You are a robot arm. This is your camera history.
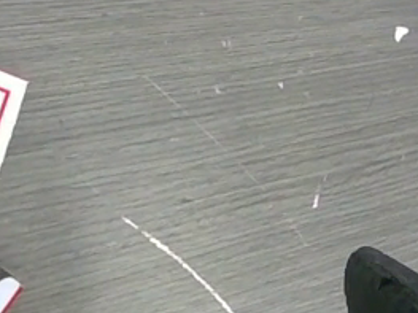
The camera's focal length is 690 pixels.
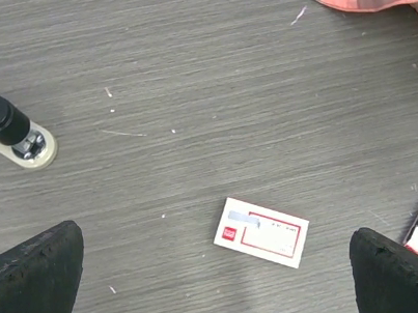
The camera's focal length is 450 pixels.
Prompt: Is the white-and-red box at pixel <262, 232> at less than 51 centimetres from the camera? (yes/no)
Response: yes

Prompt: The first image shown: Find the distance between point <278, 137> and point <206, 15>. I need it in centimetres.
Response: I'd say 6.6 centimetres.

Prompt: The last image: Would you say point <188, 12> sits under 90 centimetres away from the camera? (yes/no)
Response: yes

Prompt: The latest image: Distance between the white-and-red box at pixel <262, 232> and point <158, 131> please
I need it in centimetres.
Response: About 12.2 centimetres.

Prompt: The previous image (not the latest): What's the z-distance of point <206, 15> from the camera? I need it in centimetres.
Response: The depth is 31.6 centimetres.

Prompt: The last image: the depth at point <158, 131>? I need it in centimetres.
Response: It's 38.3 centimetres away.

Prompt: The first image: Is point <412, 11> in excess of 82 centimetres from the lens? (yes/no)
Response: no

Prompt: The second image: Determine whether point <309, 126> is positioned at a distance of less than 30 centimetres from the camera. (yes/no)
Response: no

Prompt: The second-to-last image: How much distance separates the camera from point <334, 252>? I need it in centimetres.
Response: Approximately 33.3 centimetres.

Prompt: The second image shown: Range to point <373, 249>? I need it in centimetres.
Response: Somewhere near 12.2 centimetres.

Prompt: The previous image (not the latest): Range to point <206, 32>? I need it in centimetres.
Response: 31.5 centimetres.

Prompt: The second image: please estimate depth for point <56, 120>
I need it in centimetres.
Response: Looks like 38.5 centimetres.

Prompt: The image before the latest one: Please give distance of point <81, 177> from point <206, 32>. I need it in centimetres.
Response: The distance is about 8.9 centimetres.

